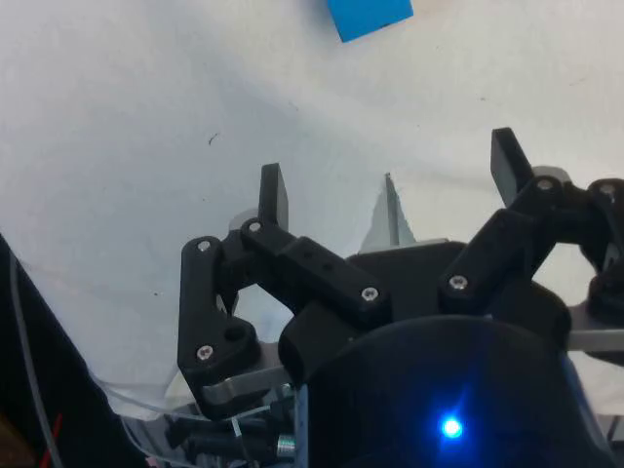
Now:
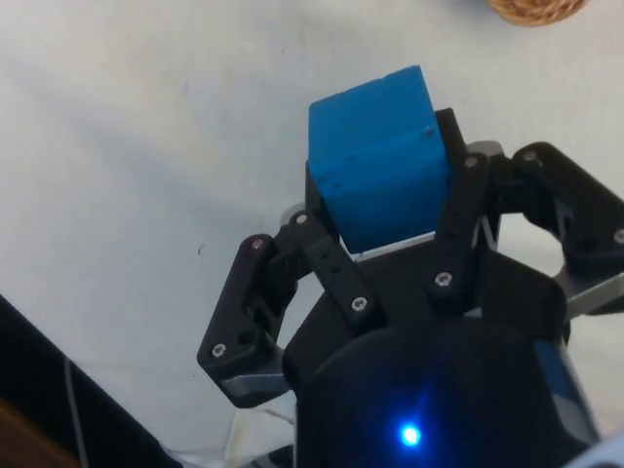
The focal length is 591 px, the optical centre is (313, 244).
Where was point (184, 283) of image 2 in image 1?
[181, 179]
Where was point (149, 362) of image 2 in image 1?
[109, 272]
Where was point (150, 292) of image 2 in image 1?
[137, 185]
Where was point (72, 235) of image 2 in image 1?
[64, 94]
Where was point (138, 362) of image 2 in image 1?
[96, 270]
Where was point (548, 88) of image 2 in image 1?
out of view
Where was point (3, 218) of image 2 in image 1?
out of view
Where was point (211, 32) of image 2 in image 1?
out of view
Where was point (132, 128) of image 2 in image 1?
out of view
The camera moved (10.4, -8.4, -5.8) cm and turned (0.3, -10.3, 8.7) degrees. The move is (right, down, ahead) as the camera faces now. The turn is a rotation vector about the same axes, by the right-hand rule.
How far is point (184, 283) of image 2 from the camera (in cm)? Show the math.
Match in image 1: (181, 179)
Lens distortion: small
Without the rotation = (181, 179) rotated by (-0.3, 10.3, -8.7) degrees = (281, 196)
Parallax in x = 281 - 184 = 97 px
Pixels from centre = 281 - 313 = -32 px
Depth = (focal length * move right - pixels from centre * move ahead) / parallax = (591 * 10.4 - (-32) * (-5.8)) / 97 = (6146.4 - 185.6) / 97 = 5960.8 / 97 = 61.5 cm
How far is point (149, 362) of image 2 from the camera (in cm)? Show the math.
Match in image 1: (109, 272)
Lens distortion: small
Without the rotation = (109, 272) rotated by (-0.3, 10.3, -8.7) degrees = (228, 295)
Parallax in x = 228 - 149 = 79 px
Pixels from centre = 228 - 313 = -85 px
Depth = (focal length * move right - pixels from centre * move ahead) / parallax = (591 * 10.4 - (-85) * (-5.8)) / 79 = (6146.4 - 493) / 79 = 5653.4 / 79 = 71.6 cm
